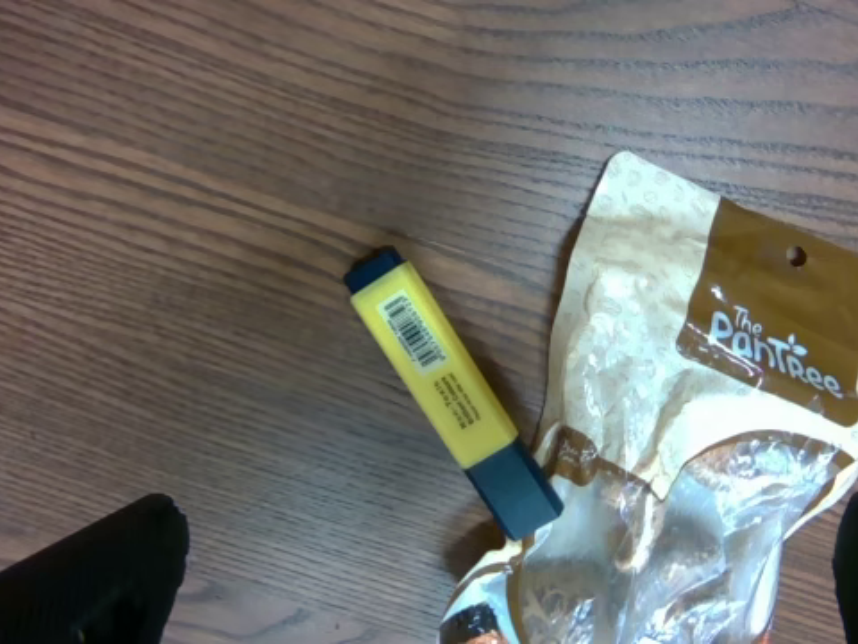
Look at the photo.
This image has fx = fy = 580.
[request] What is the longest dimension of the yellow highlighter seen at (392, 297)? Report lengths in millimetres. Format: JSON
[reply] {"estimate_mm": 116}
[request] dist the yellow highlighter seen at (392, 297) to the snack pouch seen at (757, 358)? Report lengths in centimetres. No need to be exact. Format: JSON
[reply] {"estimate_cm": 13}
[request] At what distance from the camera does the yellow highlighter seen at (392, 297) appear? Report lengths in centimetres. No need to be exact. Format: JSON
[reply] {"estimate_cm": 20}
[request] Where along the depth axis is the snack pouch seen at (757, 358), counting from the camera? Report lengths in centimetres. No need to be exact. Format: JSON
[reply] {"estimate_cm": 20}
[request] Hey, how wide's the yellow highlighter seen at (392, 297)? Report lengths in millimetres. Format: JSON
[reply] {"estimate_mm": 24}
